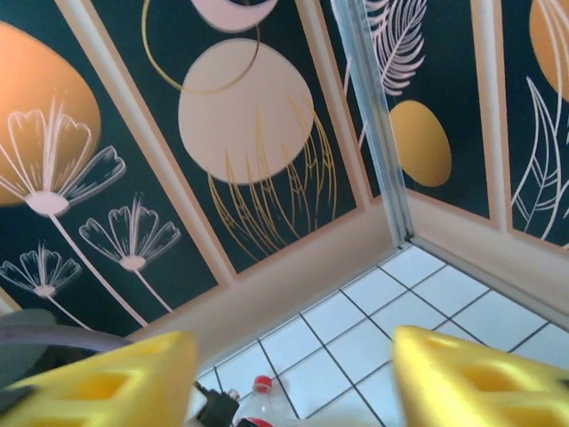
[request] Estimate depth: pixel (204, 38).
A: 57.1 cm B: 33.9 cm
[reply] A
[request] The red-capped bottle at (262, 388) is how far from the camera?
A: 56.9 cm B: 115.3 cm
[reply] A
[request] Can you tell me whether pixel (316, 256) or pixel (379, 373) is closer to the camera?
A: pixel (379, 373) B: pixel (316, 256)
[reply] A
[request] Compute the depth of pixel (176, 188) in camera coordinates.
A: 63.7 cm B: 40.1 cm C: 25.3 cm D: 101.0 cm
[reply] A
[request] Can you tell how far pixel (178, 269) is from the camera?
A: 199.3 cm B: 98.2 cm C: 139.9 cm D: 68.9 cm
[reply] D
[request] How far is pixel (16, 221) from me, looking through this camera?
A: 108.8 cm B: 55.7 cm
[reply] B
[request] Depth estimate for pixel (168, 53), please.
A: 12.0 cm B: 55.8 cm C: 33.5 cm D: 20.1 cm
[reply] B
